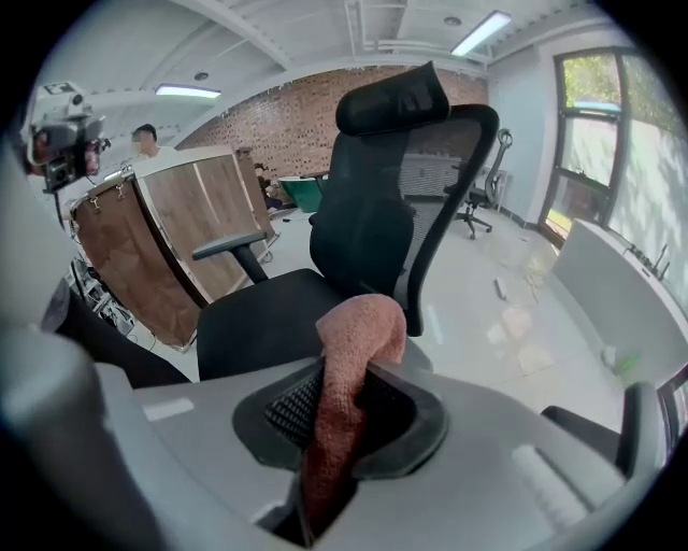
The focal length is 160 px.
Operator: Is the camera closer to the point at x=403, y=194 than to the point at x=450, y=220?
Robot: No.
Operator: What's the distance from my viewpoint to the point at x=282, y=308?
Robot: 18.1 inches.
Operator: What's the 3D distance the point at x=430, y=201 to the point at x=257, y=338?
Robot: 20.4 inches.
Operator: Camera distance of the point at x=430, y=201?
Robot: 11.6 inches.
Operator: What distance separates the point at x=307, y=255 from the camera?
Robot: 61.4 inches.
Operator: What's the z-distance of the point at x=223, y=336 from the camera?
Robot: 14.5 inches.
